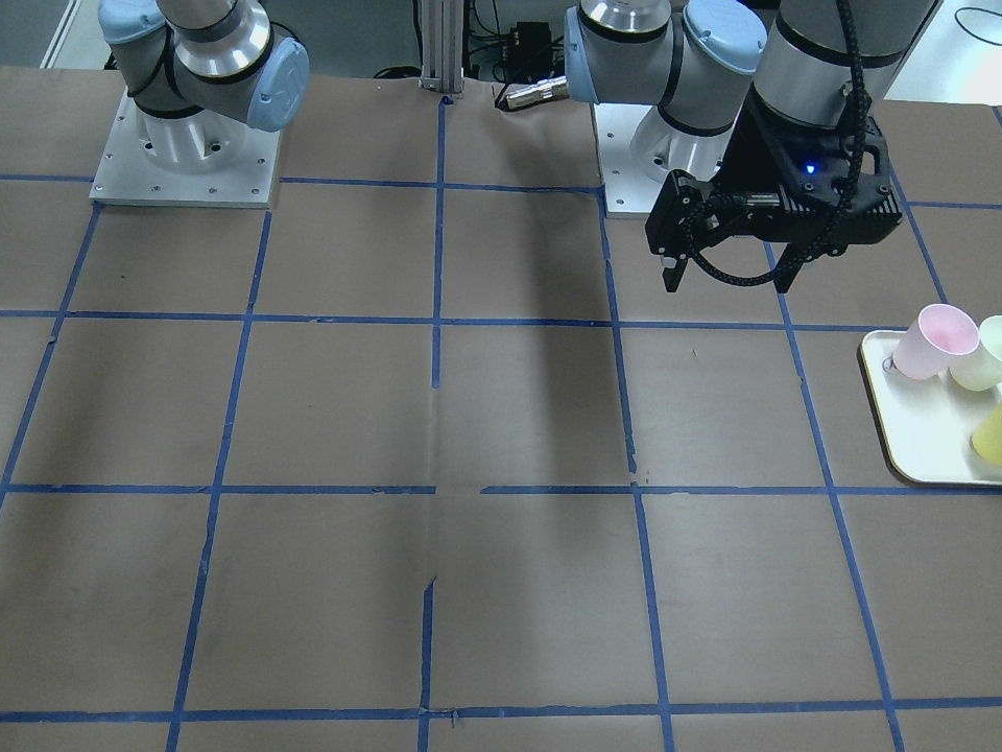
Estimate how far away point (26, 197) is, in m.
1.043
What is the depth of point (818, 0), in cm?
39.2
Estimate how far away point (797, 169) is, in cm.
42.6
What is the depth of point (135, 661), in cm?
74.3
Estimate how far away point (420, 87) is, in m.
1.179
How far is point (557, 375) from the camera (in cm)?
94.0
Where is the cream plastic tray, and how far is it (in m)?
(926, 424), 0.922 m
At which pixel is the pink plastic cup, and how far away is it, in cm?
(938, 333), 94.2 cm
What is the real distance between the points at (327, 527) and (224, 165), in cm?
57.8
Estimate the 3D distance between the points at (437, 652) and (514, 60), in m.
1.935
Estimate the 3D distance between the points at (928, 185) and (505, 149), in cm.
66.8
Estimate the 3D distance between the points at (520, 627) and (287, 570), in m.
0.261
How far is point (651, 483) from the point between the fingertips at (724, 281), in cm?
33.7
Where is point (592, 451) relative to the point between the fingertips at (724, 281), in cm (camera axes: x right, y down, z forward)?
-6.9, 16.7, 28.8
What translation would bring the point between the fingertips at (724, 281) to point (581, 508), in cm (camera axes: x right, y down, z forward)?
-8.6, 22.9, 25.1
